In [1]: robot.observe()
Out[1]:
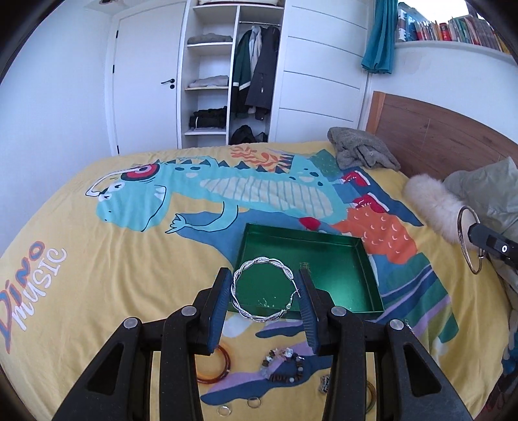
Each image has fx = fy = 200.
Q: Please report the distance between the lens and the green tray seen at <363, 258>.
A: Approx. 441 mm
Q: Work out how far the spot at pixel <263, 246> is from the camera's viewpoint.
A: Approx. 467 mm
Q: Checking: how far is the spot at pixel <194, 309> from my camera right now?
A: Approx. 78 mm
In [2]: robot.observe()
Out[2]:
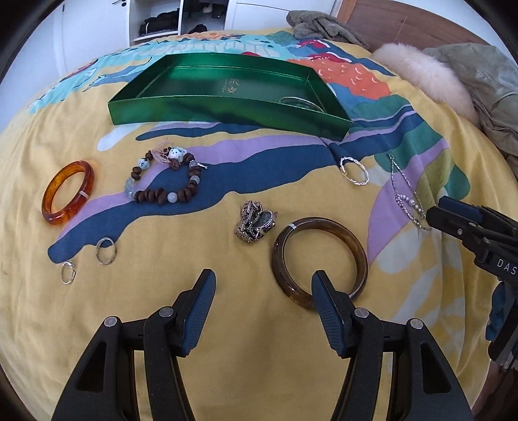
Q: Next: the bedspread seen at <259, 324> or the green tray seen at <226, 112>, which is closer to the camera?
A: The bedspread
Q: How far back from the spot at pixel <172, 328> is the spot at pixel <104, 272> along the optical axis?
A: Approx. 40 mm
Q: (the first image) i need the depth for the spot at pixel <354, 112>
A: Approx. 1337 mm
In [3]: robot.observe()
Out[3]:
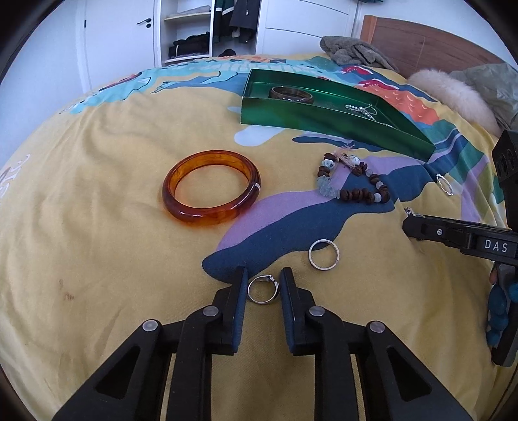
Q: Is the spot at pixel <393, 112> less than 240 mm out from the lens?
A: No
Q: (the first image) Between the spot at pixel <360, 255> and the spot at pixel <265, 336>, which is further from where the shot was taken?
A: The spot at pixel <360, 255>
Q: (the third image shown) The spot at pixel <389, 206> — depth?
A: Approx. 152 mm
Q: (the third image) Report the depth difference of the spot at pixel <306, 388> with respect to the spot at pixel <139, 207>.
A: Approx. -58 mm
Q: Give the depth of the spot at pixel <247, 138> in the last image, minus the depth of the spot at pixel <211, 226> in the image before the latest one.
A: 49 mm
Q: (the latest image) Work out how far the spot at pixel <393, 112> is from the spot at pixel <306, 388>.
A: Approx. 461 mm
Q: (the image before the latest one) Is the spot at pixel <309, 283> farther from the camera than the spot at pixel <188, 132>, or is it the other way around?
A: The spot at pixel <188, 132>
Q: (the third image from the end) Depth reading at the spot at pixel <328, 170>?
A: Approx. 865 mm
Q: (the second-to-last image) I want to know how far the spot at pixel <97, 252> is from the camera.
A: Approx. 113 mm
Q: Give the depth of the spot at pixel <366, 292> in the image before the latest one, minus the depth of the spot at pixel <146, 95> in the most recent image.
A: -151 mm
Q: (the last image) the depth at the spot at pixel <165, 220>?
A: Approx. 127 mm
